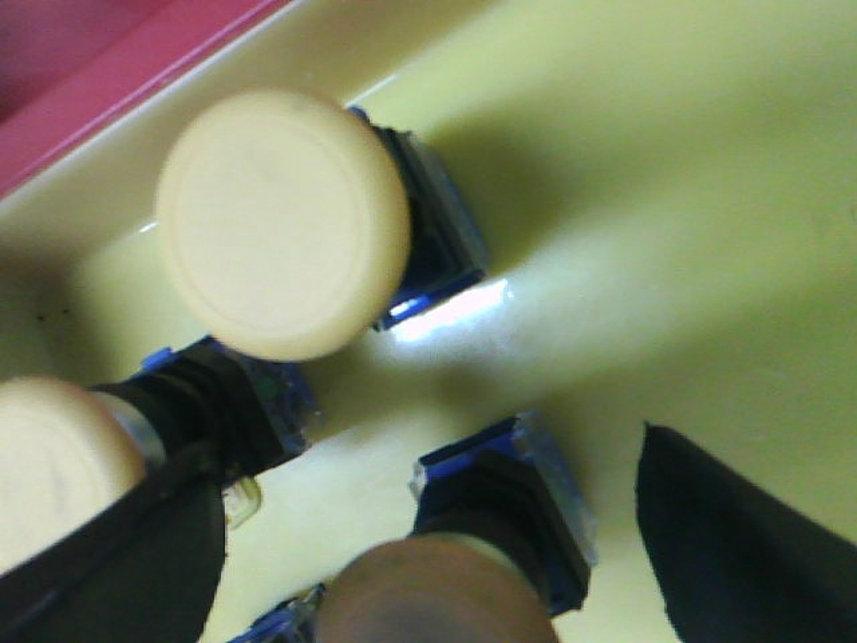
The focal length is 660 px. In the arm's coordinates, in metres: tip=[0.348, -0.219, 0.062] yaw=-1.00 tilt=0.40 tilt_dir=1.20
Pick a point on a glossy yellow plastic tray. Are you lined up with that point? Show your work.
Glossy yellow plastic tray: at (650, 157)
Going straight down, the gripper lands at: (441, 487)
Error right in the image ≈ 0.040 m
Error up in the image ≈ 0.064 m
Image right, in the arm's axes = (cos(yaw), sin(yaw)) = (cos(-1.00), sin(-1.00)) = (0.540, -0.841)
Image up, in the arm's axes = (-sin(yaw), cos(yaw)) = (0.841, 0.540)
Move = error right × image right + error up × image up = 0.040 × (0.540, -0.841) + 0.064 × (0.841, 0.540) = (0.075, 0.001) m
Goal = tip + move = (0.348, -0.219) + (0.075, 0.001) = (0.423, -0.218) m
Length of the move = √(0.075² + 0.001²) = 0.075 m
Lined up (within 0.02 m)? 0.075 ≥ 0.02, so no
